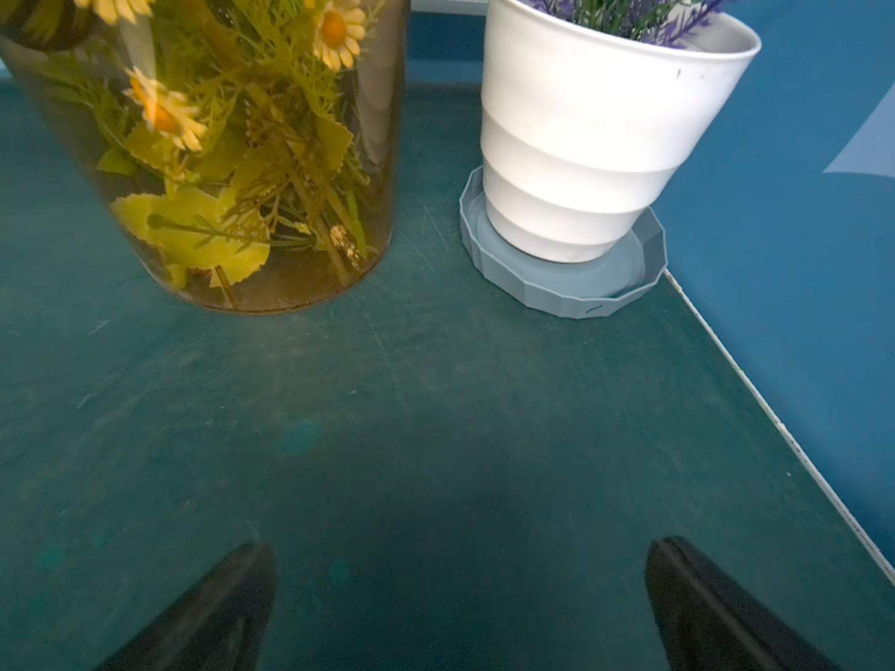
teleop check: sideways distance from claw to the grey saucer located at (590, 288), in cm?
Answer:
right: 8.4 centimeters
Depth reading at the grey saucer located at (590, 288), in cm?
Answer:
25.8 centimeters
